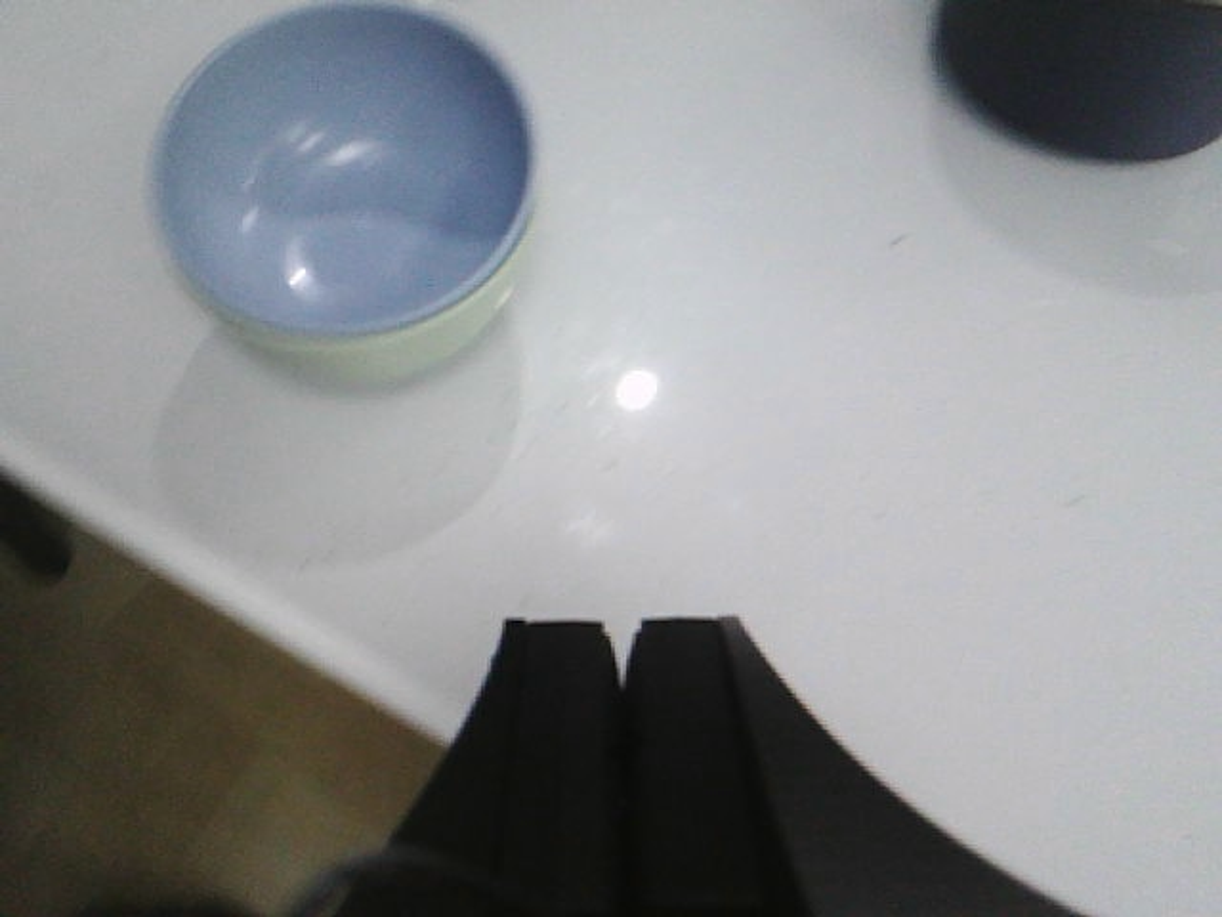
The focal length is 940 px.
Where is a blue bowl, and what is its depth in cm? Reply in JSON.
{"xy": [340, 157], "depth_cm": 39.2}
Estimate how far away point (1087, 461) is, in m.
0.370
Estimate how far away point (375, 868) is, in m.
0.074
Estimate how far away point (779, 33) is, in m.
0.494
